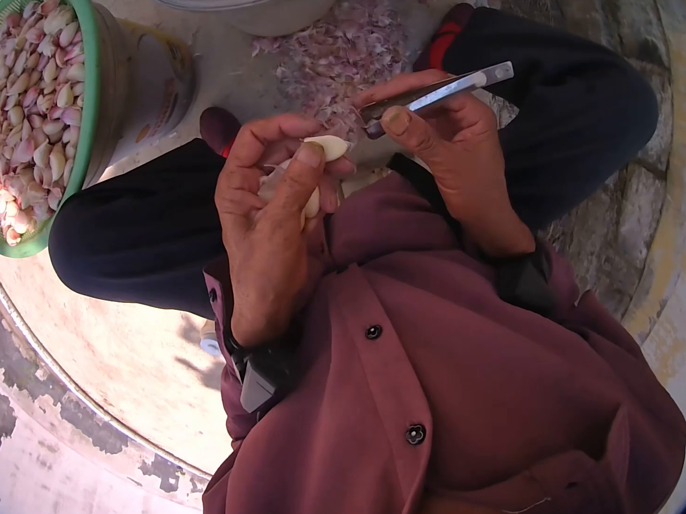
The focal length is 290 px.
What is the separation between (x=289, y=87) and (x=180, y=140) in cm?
28.1

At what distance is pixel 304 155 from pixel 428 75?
0.325 feet

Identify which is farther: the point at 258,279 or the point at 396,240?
the point at 396,240

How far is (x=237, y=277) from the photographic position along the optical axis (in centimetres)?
17.9

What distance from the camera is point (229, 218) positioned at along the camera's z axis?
0.548 ft

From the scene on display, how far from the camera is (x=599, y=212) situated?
33.94 inches

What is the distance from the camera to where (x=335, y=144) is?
165 mm

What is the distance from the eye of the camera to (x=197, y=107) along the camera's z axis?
519 millimetres

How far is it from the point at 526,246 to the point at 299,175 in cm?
18.6

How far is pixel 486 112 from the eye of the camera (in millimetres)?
160

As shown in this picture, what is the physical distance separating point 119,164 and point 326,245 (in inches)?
25.25

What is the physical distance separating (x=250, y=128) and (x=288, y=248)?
80 millimetres

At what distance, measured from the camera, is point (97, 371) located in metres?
1.04

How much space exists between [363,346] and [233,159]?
0.15m

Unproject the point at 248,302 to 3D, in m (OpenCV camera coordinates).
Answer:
(-0.063, 0.031, 0.183)

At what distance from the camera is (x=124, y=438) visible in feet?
4.66

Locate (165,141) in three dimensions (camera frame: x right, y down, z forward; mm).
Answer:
(-420, -268, 545)

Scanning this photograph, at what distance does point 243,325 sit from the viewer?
0.20m

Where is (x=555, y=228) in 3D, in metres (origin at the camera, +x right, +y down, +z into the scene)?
(1.073, -0.124, 1.158)
